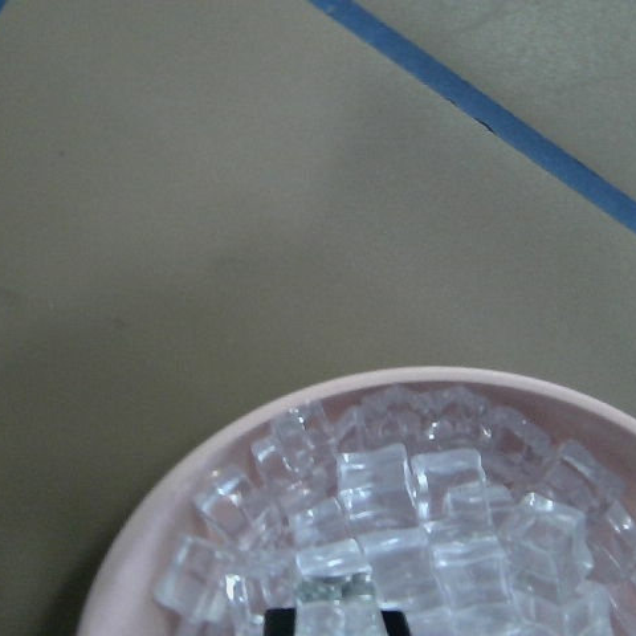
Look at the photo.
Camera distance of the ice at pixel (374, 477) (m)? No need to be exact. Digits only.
0.21

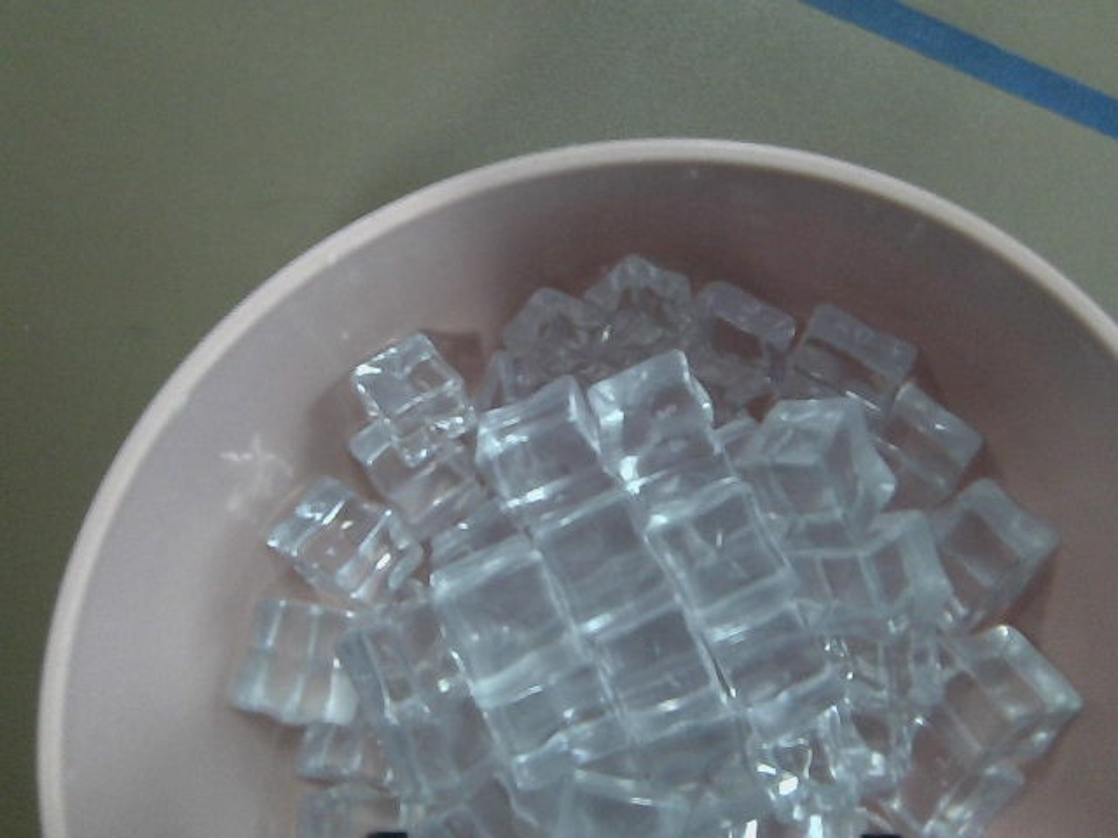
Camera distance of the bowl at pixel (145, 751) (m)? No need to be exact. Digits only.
0.15

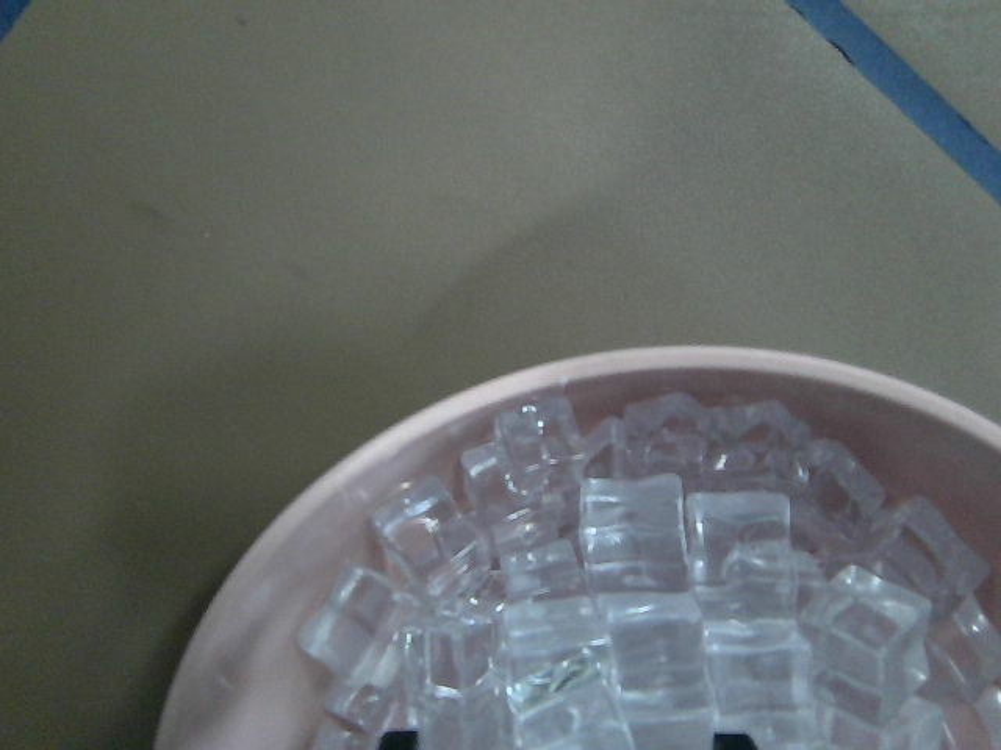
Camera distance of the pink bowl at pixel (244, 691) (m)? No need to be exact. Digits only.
0.16

